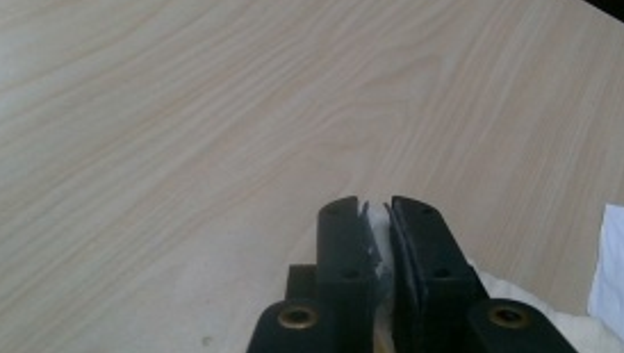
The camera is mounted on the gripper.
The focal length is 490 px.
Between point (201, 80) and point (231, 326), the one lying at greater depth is point (201, 80).
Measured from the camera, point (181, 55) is 25.3 cm away.
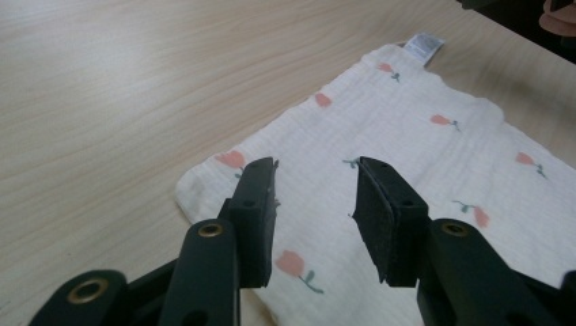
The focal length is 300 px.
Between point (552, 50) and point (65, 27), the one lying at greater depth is point (552, 50).
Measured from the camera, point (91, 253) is 14.0 cm away.
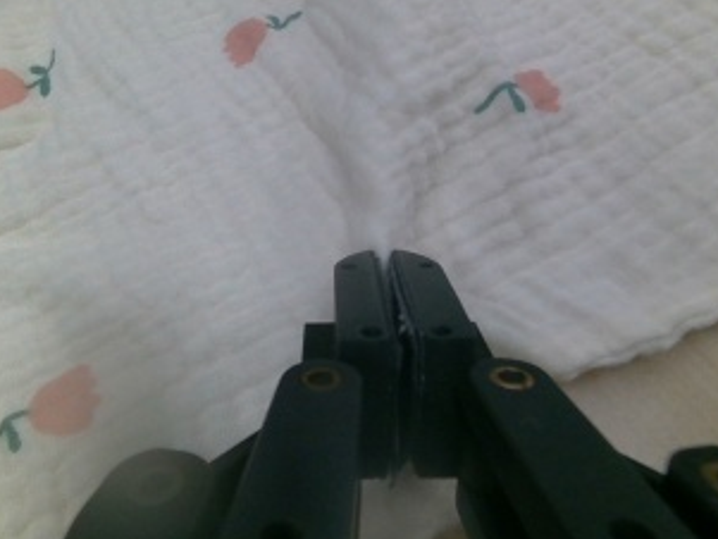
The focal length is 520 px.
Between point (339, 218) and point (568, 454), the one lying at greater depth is point (339, 218).
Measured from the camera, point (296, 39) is 14.5 cm away.
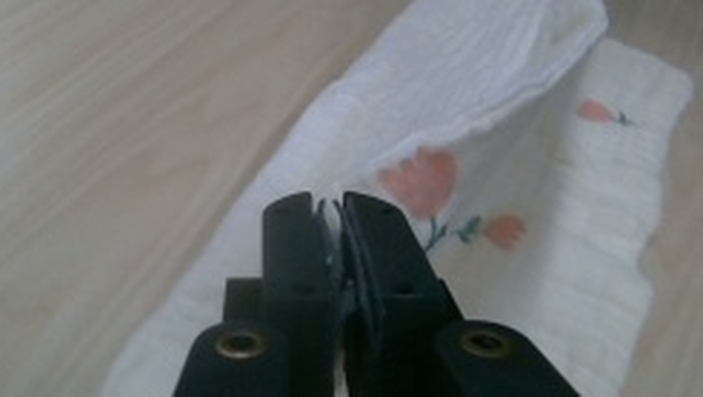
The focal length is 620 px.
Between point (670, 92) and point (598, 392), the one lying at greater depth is point (670, 92).
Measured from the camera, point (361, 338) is 8.6 cm away.
